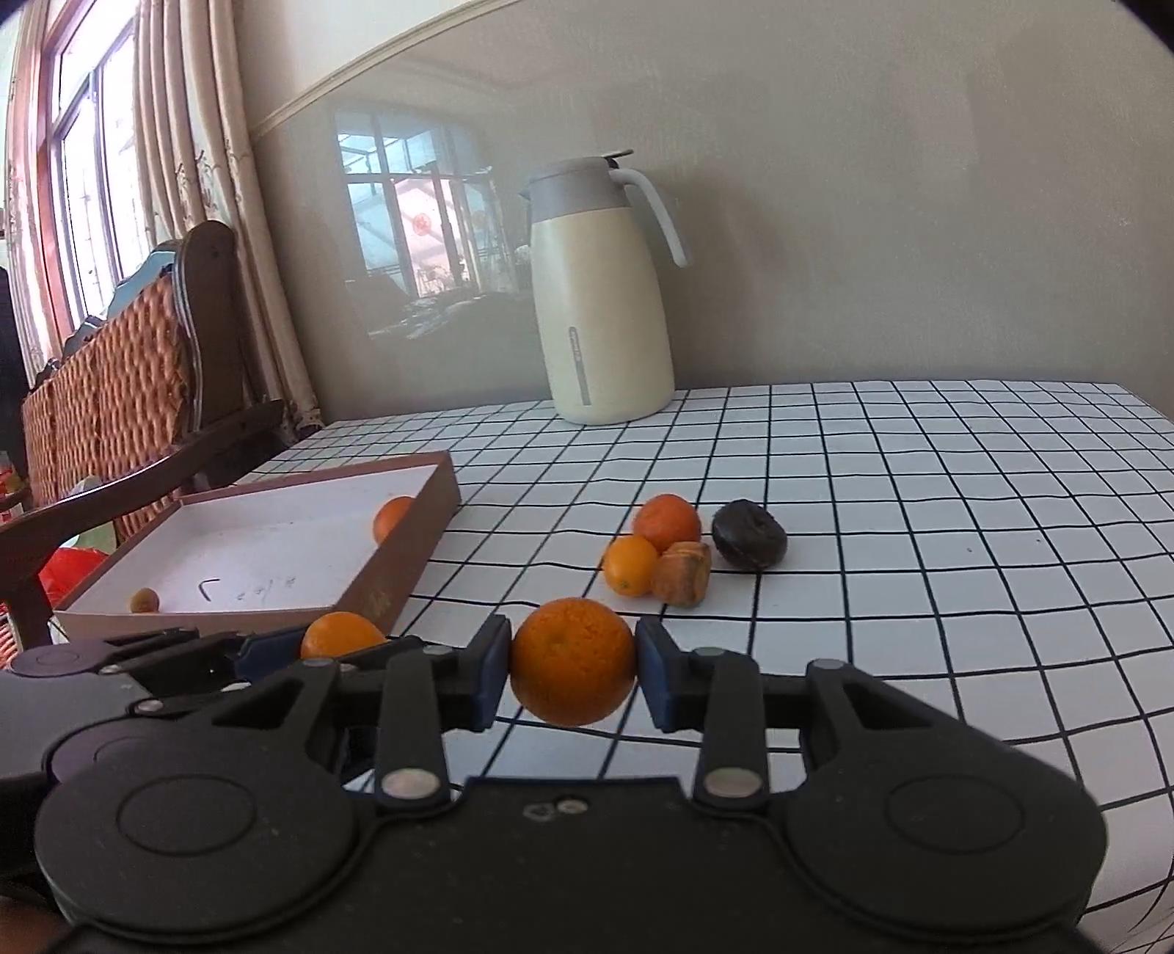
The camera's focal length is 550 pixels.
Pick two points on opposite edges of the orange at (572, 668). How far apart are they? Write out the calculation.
Physical span ≈ 3.3 cm
Edges: (572, 597), (572, 727)
Apparent span = 727 − 597 = 130 px
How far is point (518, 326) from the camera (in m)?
0.686
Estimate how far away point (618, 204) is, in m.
0.477
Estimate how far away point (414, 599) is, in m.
0.331
